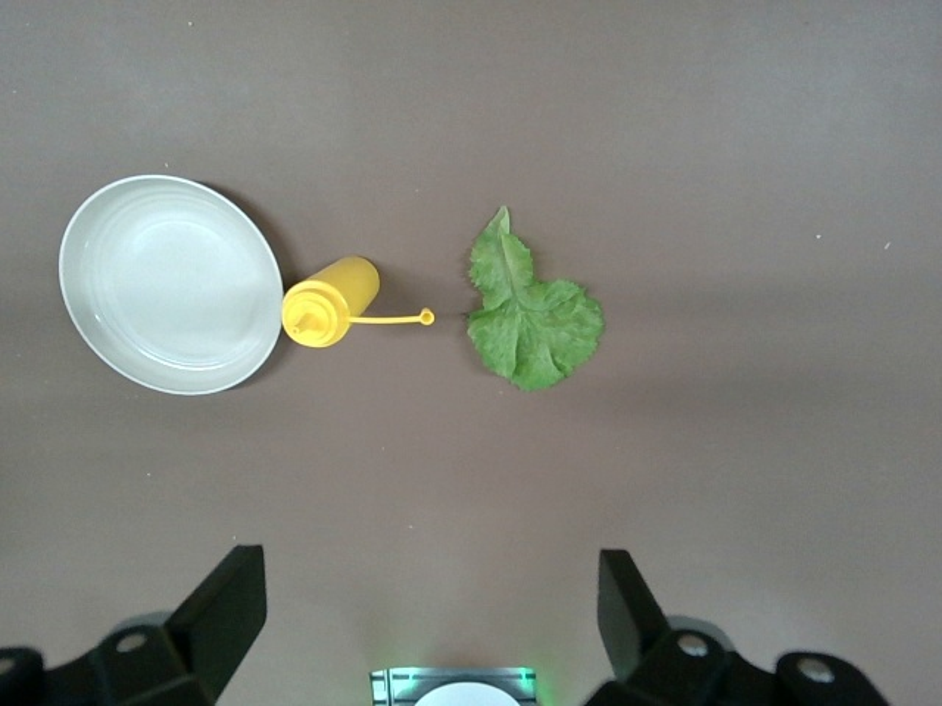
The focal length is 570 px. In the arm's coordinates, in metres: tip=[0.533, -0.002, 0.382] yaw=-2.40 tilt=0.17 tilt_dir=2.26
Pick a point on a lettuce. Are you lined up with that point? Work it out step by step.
Lettuce: at (530, 309)
Where the gripper would land: (461, 303)
Offset right in the picture ≈ 0.063 m
Offset up in the picture ≈ -0.004 m
Picture right, in the arm's axes = (cos(yaw), sin(yaw)) = (cos(-2.40), sin(-2.40)) = (-0.737, -0.675)
Picture up, in the arm's axes = (-sin(yaw), cos(yaw)) = (0.675, -0.737)
Move = offset right × picture right + offset up × picture up = 0.063 × (-0.737, -0.675) + (-0.004) × (0.675, -0.737) = (-0.049, -0.040) m
Target = tip + move = (0.533, -0.002) + (-0.049, -0.040) = (0.484, -0.042) m
Distance to move = √((-0.049)² + (-0.040)²) = 0.063 m
Lined up (within 0.02 m)? 0.063 ≥ 0.02, so no
